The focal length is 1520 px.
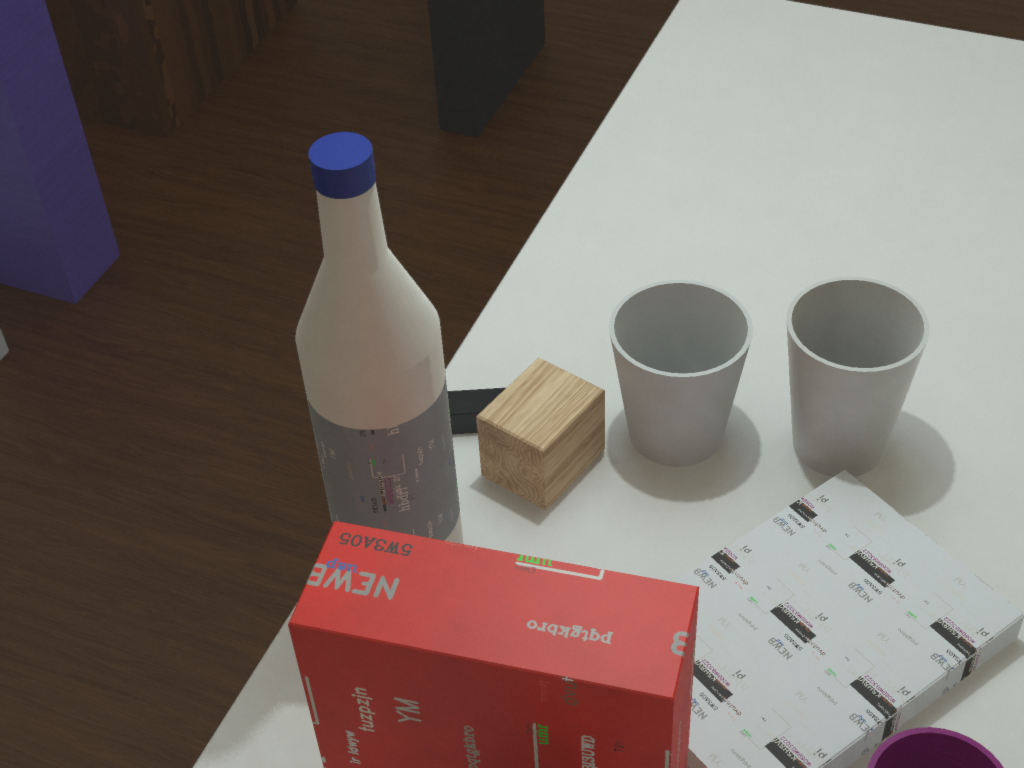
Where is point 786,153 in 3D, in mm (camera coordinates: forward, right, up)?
(1195, 216, 182)

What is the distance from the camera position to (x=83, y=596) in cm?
195.4

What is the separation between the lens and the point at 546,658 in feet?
2.06

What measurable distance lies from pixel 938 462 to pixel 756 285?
199 millimetres

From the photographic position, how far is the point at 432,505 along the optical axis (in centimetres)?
85.2

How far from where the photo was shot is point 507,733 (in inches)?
26.14

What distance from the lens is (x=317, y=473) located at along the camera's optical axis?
6.848 ft

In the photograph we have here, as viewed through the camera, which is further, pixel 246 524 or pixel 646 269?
pixel 246 524

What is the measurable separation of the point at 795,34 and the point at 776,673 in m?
0.68

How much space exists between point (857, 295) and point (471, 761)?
0.41m

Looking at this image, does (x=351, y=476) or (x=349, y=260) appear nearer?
(x=349, y=260)

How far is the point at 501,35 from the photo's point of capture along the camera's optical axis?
2606 millimetres

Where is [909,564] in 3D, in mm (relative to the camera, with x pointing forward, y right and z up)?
(875, 229, -104)

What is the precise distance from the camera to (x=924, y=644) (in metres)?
0.83

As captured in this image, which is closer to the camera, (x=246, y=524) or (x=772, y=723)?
(x=772, y=723)

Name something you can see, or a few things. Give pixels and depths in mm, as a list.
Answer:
- cup (679,343): 978 mm
- bottle (374,363): 766 mm

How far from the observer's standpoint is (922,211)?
3.728 ft

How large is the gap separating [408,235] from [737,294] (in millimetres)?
1415
